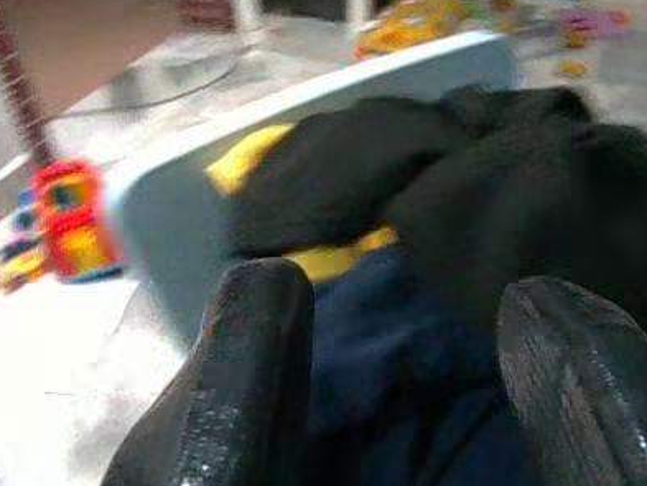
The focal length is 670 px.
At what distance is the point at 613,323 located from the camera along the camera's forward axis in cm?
7.2

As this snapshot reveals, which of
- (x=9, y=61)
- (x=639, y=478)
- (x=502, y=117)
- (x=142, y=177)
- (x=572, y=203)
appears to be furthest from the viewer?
(x=9, y=61)

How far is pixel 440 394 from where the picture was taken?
0.755ft

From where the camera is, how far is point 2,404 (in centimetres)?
104.7

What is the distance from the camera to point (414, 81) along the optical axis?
512mm

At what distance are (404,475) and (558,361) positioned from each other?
158mm

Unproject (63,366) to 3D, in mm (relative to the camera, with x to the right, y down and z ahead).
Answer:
(-415, 199, 1095)

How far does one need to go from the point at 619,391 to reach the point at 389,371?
157 mm

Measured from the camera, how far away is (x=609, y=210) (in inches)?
8.46

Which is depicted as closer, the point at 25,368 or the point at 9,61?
the point at 25,368

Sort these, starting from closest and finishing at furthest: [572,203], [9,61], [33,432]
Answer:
[572,203]
[33,432]
[9,61]

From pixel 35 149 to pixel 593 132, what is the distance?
4.560ft

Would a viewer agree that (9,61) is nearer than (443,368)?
No

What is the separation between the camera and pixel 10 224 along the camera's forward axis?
1.38 m

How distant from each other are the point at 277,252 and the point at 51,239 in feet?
3.15

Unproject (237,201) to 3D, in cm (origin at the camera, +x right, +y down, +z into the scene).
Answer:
(-4.7, -2.3, 37.9)

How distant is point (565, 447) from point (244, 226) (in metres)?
0.30

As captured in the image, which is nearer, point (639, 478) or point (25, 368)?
point (639, 478)

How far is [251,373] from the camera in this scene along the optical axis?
0.07m

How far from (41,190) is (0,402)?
0.41 m

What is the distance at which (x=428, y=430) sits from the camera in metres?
0.23

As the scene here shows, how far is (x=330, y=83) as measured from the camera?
1.572ft

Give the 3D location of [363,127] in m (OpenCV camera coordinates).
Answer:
(0.020, -0.058, 0.339)
